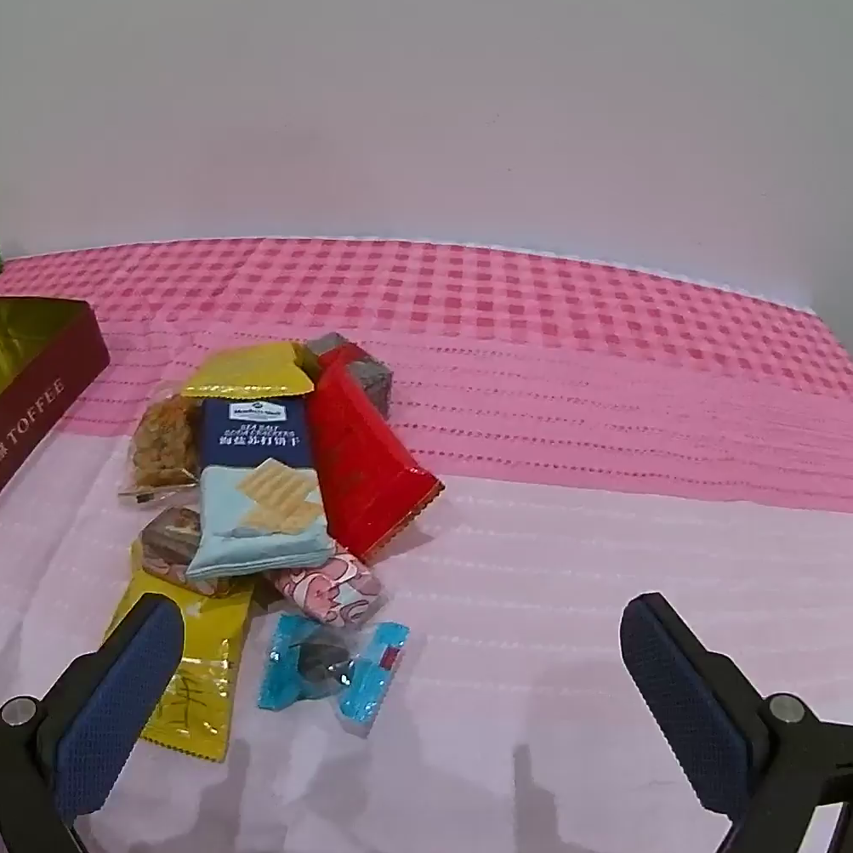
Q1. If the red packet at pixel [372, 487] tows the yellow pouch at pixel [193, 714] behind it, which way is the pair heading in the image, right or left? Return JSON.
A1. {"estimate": "right"}

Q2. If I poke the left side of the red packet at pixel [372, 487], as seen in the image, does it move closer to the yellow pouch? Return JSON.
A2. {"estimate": "no"}

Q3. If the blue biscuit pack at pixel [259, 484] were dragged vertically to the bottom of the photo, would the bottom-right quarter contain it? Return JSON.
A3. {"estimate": "no"}

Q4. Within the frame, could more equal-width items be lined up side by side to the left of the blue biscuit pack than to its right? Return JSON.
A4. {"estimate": "no"}

